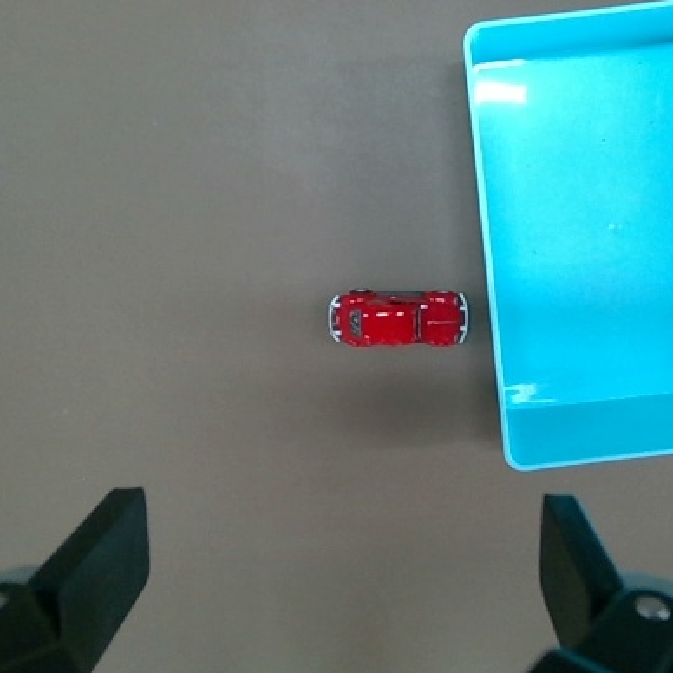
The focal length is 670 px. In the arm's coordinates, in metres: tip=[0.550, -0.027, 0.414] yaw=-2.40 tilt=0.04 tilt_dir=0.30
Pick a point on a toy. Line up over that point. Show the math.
Toy: pixel (399, 318)
Spot straight below the gripper: (395, 288)
Error right in the picture ≈ 0.004 m
Error up in the picture ≈ -0.018 m
Picture right, in the arm's axes = (cos(yaw), sin(yaw)) = (cos(-2.40), sin(-2.40)) = (-0.737, -0.675)
Picture up, in the arm's axes = (-sin(yaw), cos(yaw)) = (0.675, -0.737)
Move = error right × picture right + error up × picture up = 0.004 × (-0.737, -0.675) + (-0.018) × (0.675, -0.737) = (-0.015, 0.011) m
New position = tip + move = (0.550, -0.027) + (-0.015, 0.011) = (0.535, -0.016) m
Length of the move = √((-0.015)² + 0.011²) = 0.019 m
Lined up before moving (within 0.02 m)? 0.019 < 0.02, so yes
